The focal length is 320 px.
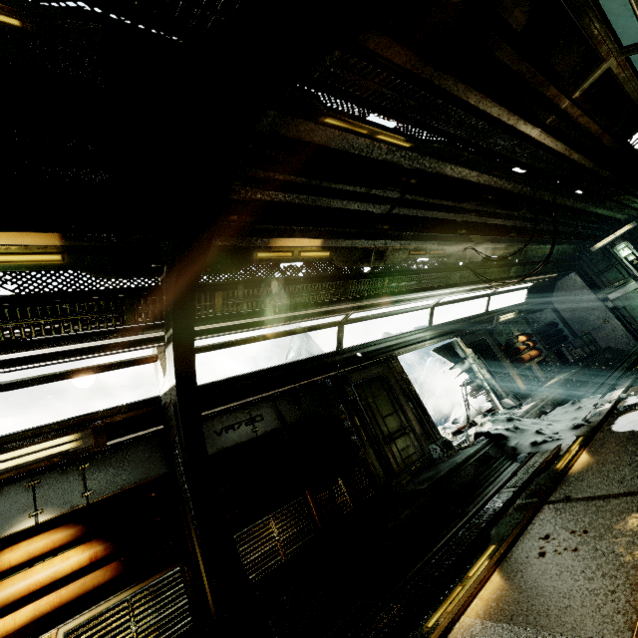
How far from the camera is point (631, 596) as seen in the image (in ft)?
7.80

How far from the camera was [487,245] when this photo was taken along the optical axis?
346 inches

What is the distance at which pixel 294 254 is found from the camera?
504 cm

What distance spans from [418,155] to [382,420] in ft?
18.2

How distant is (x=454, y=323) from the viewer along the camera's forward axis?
1038 cm

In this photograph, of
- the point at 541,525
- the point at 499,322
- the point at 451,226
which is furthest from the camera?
the point at 499,322

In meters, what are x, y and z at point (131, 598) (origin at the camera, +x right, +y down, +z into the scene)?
(-2.40, 3.57, 4.08)

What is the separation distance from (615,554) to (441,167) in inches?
191

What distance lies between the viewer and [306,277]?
535cm

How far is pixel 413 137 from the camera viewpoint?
12.5ft

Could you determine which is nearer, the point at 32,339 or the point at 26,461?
the point at 32,339

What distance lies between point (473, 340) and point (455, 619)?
30.4ft

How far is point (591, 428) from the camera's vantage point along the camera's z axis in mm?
6227

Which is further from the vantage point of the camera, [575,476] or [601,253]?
[601,253]

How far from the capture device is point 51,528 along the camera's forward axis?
13.6ft

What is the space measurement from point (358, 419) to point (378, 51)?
641cm

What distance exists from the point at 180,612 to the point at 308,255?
5.36 meters

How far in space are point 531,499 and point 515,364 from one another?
8.36 m

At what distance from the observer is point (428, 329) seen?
948 centimetres

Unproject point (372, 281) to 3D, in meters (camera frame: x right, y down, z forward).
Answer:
(1.08, -0.76, 6.46)

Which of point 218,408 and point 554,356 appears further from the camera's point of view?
point 554,356

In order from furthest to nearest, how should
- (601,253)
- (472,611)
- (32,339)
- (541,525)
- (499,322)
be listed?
(601,253)
(499,322)
(541,525)
(32,339)
(472,611)

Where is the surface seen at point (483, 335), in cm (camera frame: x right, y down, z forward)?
(592, 59, 1145)
